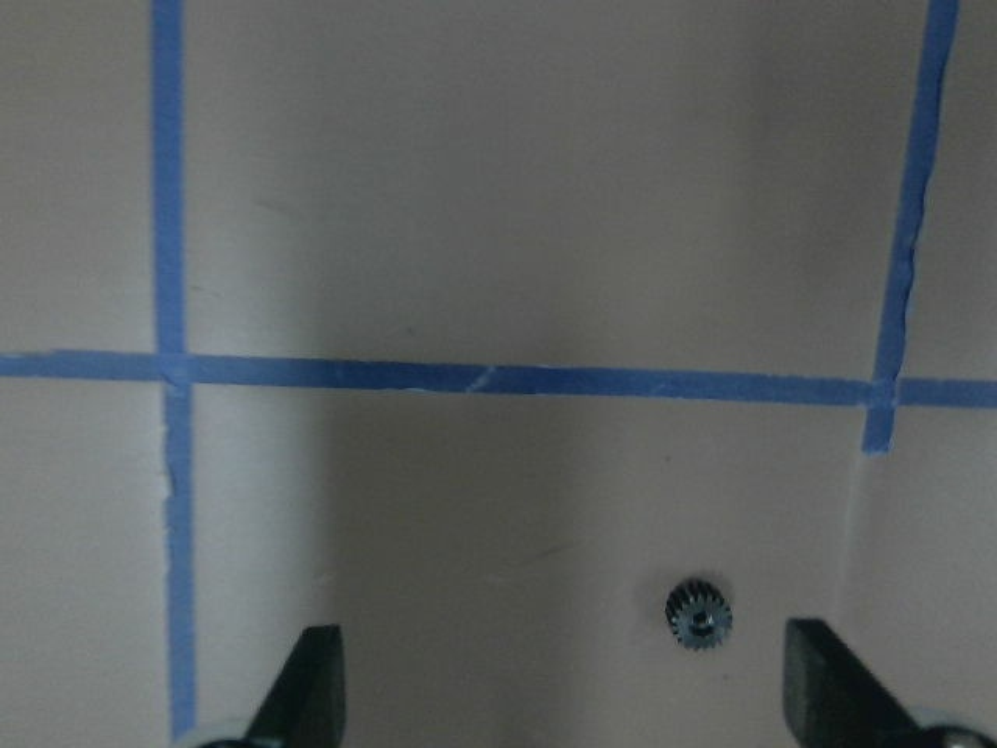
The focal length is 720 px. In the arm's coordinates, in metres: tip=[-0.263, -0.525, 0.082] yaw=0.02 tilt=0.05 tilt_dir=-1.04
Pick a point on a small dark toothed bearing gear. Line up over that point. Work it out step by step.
Small dark toothed bearing gear: at (697, 611)
Going straight down, the gripper lands at: (532, 496)
Error right in the image ≈ 0.059 m
Error up in the image ≈ -0.044 m
Image right, in the arm's axes = (cos(yaw), sin(yaw)) = (cos(0.02), sin(0.02)) = (1.000, 0.020)
Image up, in the arm's axes = (-sin(yaw), cos(yaw)) = (-0.020, 1.000)
Move = error right * image right + error up * image up = 0.059 * (1.000, 0.020) + (-0.044) * (-0.020, 1.000) = (0.060, -0.043) m
Target = tip + move = (-0.263, -0.525) + (0.060, -0.043) = (-0.203, -0.568) m
Length of the move = sqrt(0.060^2 + (-0.043)^2) = 0.074 m
Lined up to begin with (within 0.02 m)? 0.074 >= 0.02, so no
